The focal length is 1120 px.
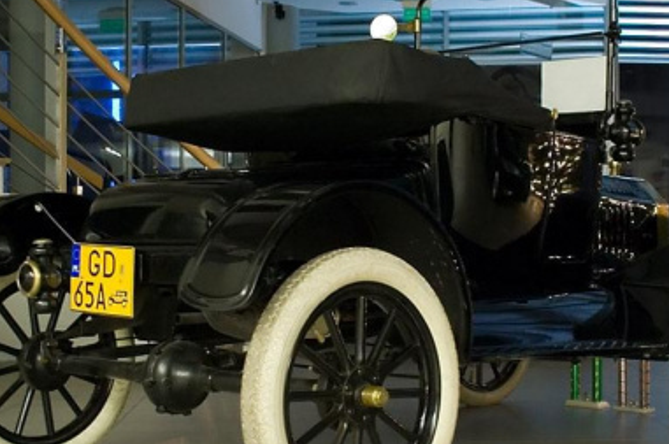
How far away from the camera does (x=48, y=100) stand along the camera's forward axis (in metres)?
8.02

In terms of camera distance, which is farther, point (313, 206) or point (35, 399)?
point (35, 399)

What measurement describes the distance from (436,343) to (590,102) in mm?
1685

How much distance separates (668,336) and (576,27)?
9.40 meters

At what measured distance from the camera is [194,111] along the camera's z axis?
3.21 metres

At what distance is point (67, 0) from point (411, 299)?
6475mm

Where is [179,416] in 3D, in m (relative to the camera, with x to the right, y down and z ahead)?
(-0.66, 0.83, 4.77)

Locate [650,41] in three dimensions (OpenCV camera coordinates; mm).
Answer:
(3587, -2053, 12647)

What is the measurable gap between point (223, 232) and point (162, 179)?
74cm

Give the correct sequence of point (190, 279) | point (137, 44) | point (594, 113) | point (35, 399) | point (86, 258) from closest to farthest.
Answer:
point (190, 279) < point (86, 258) < point (594, 113) < point (35, 399) < point (137, 44)

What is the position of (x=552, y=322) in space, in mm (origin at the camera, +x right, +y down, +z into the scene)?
(727, 334, 3704)

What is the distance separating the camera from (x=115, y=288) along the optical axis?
3079 millimetres

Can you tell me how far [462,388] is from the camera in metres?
4.84

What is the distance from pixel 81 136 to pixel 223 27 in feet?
9.61

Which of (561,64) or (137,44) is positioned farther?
(137,44)

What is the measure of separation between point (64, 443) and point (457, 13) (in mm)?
10395

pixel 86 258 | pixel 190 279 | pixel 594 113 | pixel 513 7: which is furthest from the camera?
pixel 513 7

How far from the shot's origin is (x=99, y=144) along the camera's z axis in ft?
32.4

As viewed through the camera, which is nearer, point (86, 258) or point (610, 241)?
point (86, 258)

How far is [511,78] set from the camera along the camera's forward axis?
13.7 feet

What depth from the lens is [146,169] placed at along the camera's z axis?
10655 mm

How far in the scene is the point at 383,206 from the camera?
3.03 metres

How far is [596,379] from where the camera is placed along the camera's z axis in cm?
491
